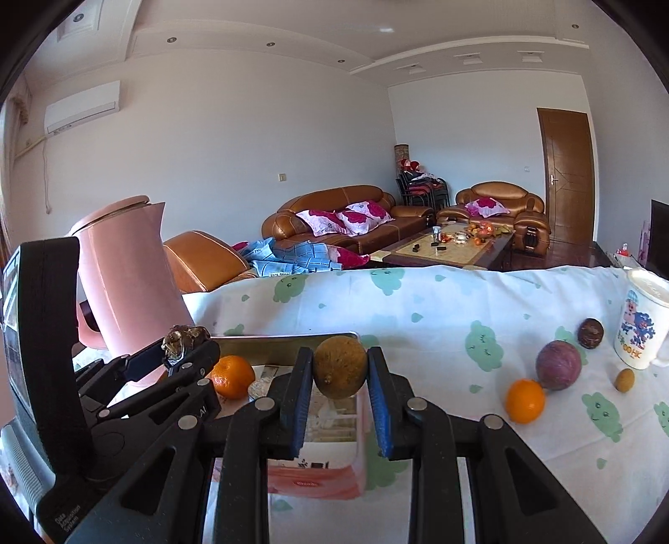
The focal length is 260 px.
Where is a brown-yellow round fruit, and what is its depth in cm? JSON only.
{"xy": [341, 368], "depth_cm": 10.8}
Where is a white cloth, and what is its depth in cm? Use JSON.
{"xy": [439, 301], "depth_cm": 29.3}
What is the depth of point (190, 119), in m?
1.791
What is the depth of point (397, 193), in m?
4.190
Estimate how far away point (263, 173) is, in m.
2.533
